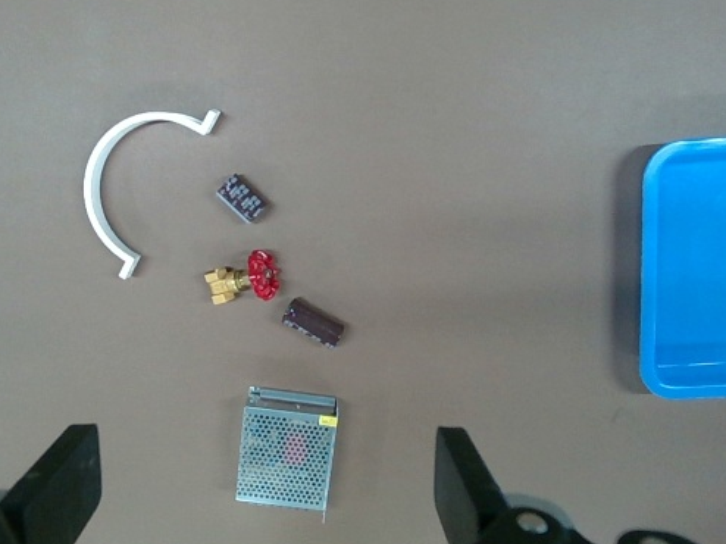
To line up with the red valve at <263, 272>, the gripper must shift left.
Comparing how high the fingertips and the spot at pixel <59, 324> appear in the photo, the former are lower.
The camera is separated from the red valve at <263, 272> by 57.0 cm.
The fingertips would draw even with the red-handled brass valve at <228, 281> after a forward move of 42.6 cm.
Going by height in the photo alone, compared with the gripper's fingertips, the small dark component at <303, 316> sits higher.
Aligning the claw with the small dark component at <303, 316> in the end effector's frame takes 1.0 cm to the right and 5.2 cm down.
